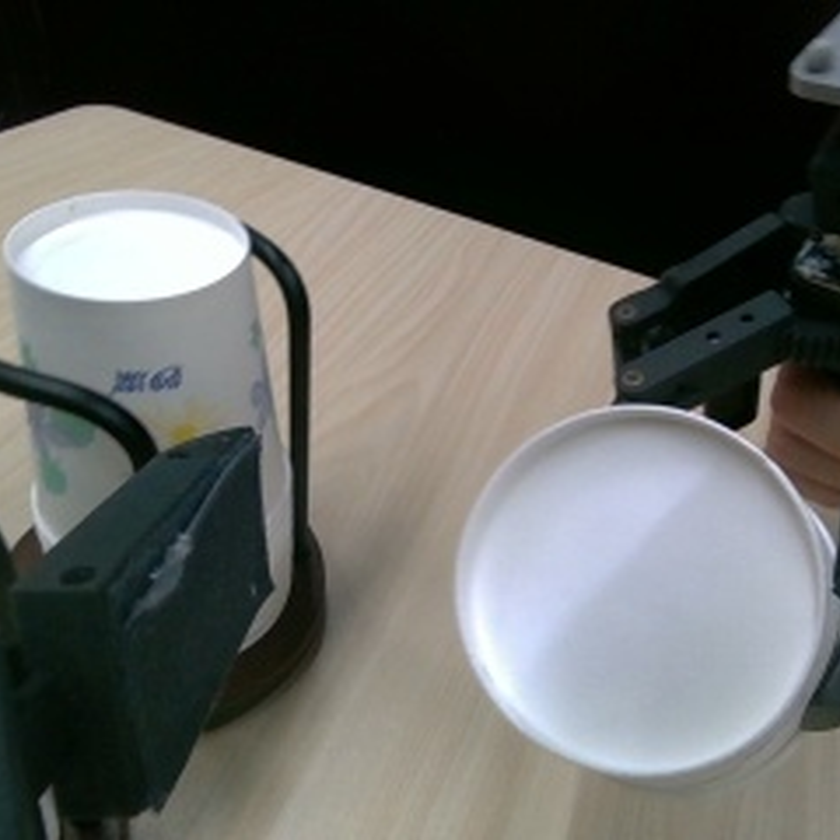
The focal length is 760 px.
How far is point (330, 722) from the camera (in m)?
0.244
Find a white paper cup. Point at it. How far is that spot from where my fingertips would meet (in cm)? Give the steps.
Where the fingertips would meet: at (545, 470), depth ≈ 11.4 cm
White paper cup: at (652, 617), depth ≈ 11.0 cm
Forward = object depth - fingertip depth = 11.0 - 11.4 = -0.4 cm
Right of the fingertips ≈ 1.5 cm
Down from the fingertips ≈ 2.1 cm
Distance = √(forward² + right² + down²) = √((-0.4)² + 1.5² + 2.1²) = 2.6 cm
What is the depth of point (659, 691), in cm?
10.7
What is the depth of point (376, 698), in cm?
25.3
